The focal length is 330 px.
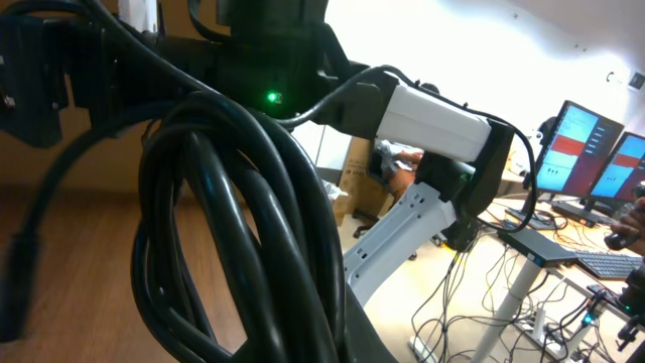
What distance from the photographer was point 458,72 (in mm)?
2810

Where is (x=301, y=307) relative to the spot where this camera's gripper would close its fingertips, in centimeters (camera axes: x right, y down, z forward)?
(-0.3, -0.9, -3.1)

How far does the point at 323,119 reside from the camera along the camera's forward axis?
249 millimetres

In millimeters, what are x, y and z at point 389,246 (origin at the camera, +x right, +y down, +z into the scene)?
(86, 83, 423)

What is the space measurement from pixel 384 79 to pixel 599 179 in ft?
6.270

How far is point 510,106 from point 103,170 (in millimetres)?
3349

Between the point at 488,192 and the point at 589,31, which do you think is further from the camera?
the point at 589,31

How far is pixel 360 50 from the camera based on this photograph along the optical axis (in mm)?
2498

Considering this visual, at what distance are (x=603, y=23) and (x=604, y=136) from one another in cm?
231.4

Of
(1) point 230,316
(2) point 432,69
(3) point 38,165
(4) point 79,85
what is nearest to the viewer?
(4) point 79,85

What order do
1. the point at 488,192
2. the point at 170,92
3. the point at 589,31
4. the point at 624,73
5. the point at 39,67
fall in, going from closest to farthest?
the point at 39,67, the point at 170,92, the point at 488,192, the point at 589,31, the point at 624,73

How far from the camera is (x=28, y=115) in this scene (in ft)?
0.571

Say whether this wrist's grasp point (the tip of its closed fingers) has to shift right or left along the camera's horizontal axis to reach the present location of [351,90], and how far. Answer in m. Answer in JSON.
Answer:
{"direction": "right", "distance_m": 0.022}

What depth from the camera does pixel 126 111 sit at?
0.209 meters

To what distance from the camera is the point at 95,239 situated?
0.635 metres

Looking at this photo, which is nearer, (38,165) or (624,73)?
(38,165)

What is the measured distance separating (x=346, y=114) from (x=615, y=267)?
1.652 m

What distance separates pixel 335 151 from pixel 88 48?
2.693m

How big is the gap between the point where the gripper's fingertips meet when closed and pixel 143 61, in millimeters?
188

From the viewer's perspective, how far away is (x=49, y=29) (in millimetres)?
167

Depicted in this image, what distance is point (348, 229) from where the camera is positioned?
2848mm

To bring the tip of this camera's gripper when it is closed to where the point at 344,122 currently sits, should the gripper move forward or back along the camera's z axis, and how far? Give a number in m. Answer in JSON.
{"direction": "forward", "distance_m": 0.162}

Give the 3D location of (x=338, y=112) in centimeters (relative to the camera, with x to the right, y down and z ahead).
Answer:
(1.2, -5.4, 25.3)

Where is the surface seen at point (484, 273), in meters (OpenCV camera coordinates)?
(1.228, 0.697, 2.479)

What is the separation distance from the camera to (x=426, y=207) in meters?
0.423

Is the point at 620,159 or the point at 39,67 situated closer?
the point at 39,67

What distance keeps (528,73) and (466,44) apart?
77.1 centimetres
